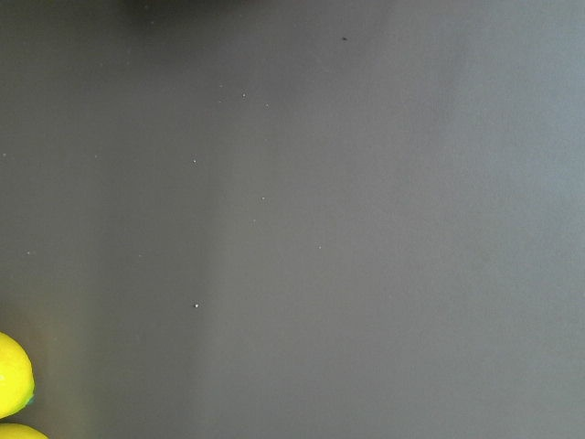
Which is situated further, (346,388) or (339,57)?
(346,388)

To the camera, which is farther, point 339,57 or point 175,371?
point 175,371

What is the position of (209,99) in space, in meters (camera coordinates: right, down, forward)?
(-0.063, -0.090, 0.319)

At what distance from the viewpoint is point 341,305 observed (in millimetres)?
342

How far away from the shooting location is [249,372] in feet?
1.149

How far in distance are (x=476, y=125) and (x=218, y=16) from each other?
21.0cm

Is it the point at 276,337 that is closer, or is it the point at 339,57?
the point at 339,57

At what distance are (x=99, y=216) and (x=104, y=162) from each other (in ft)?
0.139

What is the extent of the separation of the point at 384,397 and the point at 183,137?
0.267m

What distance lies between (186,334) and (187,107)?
0.181m

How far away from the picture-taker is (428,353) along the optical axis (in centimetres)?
34.8

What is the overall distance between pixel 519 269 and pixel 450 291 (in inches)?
2.28

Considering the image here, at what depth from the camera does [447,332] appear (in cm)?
34.6

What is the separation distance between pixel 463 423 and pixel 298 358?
0.499 ft

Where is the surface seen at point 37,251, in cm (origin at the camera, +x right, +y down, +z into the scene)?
(-20.4, 2.6, 33.5)

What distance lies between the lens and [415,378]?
1.153 feet

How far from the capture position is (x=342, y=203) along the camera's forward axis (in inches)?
13.02

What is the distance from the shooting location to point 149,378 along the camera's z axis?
0.351 meters

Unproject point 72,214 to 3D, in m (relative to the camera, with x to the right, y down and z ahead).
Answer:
(-0.173, -0.003, 0.331)

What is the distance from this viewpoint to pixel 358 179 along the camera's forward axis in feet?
1.076

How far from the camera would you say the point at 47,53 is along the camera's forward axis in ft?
1.029
